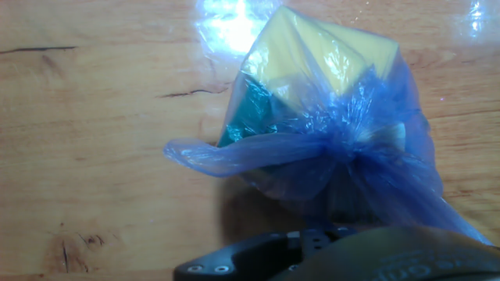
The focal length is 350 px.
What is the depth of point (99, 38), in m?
0.397
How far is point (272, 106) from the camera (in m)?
0.336
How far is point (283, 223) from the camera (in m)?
0.443
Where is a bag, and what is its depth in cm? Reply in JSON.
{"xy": [325, 141], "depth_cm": 31.1}
